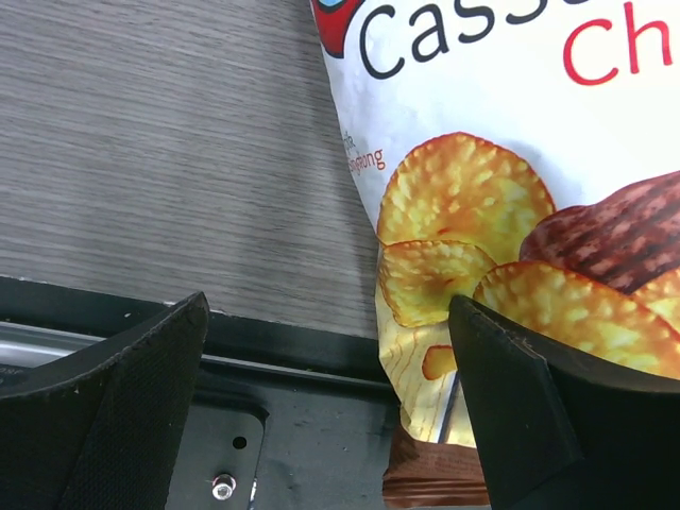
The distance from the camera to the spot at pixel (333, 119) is 176 millimetres.
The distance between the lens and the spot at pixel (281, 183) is 178 millimetres.
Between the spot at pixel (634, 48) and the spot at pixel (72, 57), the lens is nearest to the spot at pixel (634, 48).
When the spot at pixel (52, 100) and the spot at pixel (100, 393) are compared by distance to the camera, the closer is the spot at pixel (100, 393).
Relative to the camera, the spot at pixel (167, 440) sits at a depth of 114 millimetres.
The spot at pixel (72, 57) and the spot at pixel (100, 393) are 143 millimetres apart.
